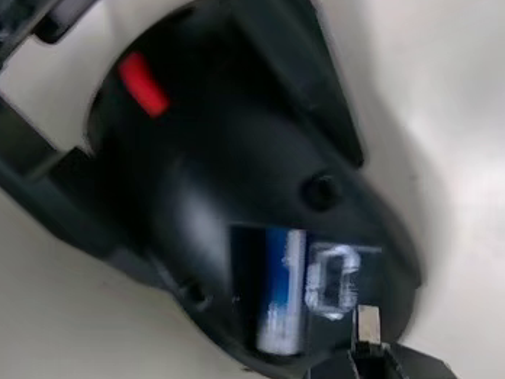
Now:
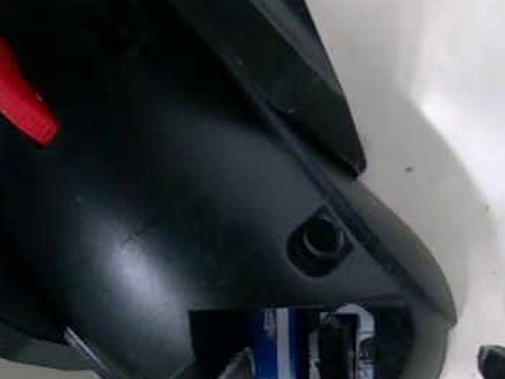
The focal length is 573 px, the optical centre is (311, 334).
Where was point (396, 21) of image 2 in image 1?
[398, 74]
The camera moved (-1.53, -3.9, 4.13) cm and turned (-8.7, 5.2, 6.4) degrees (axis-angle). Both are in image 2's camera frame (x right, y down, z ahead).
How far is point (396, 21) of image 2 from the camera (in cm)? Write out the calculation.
Same point in image 1: (398, 74)
Lens distortion: small
With the camera's turn undone = (398, 74) rotated by (8.7, -5.2, -6.4) degrees = (314, -43)
Parallax in x = 314 - 396 = -82 px
Pixels from centre = 314 - 311 = 3 px
Depth = (focal length * move right - pixels from centre * move ahead) / parallax = (573 * (-1.53) - 3 * 4.13) / (-82) = (-876.69 - 12.39) / (-82) = -889.08 / (-82) = 10.8 cm
